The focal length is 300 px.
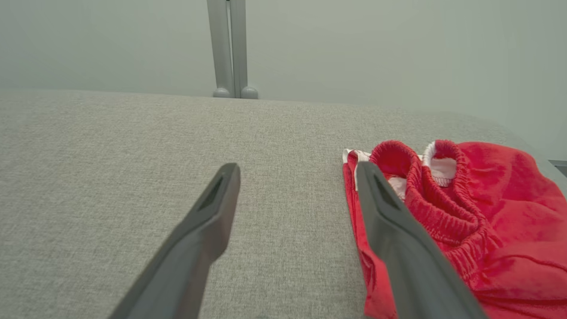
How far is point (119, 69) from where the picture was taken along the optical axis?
23.16 inches

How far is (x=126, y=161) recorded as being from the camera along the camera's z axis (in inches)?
9.50

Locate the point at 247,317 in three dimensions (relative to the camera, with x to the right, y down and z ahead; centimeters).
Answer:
(-1.9, 8.3, 15.8)

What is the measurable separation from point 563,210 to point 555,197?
1.1cm

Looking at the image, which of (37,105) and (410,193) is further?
(37,105)

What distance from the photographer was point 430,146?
20.4cm

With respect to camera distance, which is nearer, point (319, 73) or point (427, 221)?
point (427, 221)

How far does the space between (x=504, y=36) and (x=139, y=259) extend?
2.326 feet

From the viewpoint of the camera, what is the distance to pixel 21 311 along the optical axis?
15.0cm

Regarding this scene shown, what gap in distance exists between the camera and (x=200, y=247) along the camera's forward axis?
76 mm

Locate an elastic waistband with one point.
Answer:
(442, 207)

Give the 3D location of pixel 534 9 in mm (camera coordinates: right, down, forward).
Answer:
(471, -280, 515)

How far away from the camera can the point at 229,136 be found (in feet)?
0.926

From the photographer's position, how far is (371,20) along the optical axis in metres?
0.535

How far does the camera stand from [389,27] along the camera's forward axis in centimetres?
54.2

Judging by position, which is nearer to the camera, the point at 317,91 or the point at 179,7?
the point at 179,7

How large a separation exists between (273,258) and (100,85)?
0.610 meters

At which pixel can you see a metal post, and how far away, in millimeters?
(221, 17), 532 millimeters

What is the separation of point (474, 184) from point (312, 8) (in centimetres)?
44.5
